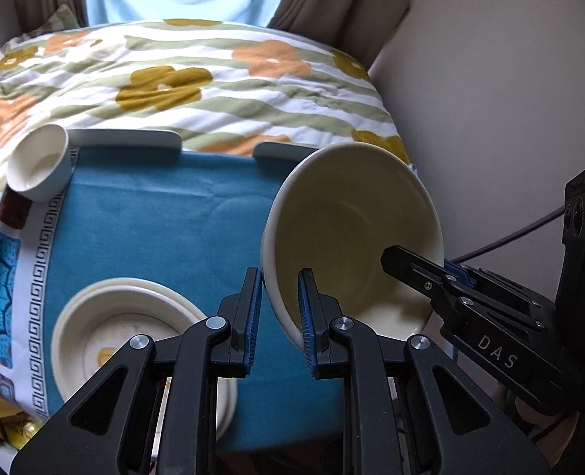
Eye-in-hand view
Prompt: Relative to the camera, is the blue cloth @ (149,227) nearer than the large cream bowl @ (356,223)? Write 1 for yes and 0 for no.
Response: 0

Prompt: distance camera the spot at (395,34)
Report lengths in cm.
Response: 84.5 cm

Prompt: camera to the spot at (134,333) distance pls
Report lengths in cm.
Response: 19.6 cm

